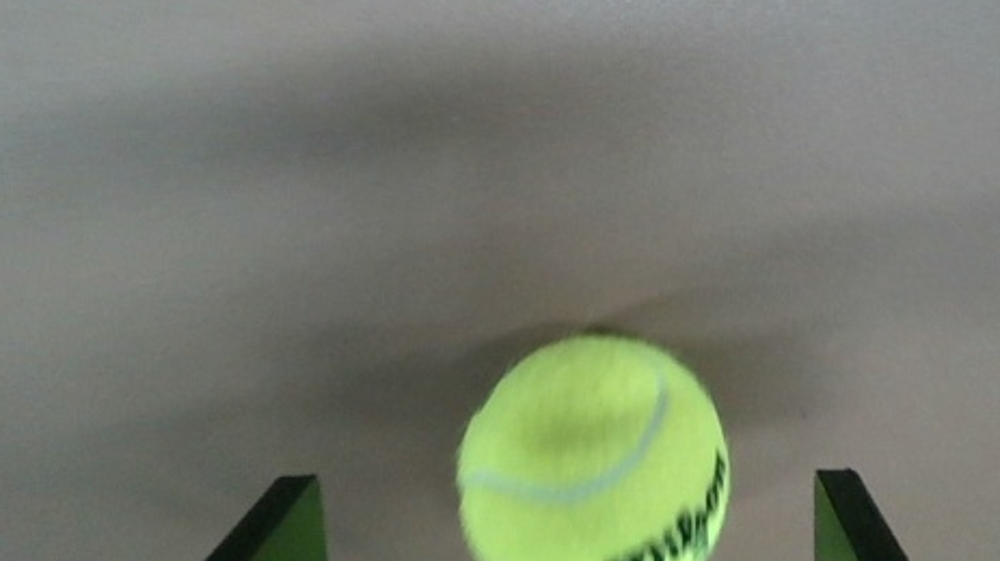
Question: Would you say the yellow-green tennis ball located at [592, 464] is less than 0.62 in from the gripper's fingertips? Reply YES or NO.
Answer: NO

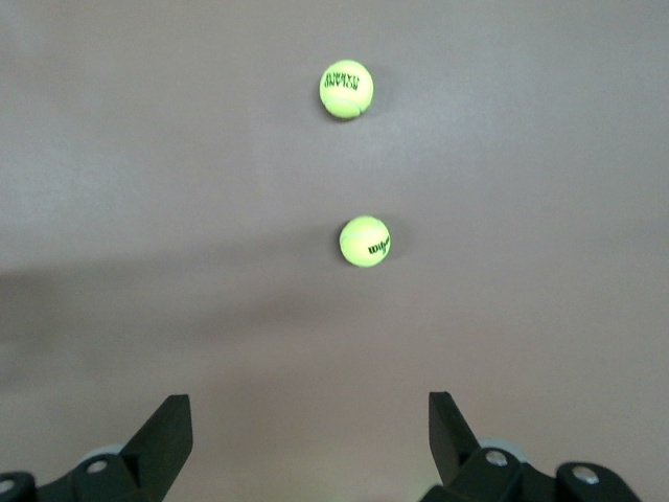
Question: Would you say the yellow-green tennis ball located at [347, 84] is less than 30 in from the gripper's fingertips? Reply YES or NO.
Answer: YES

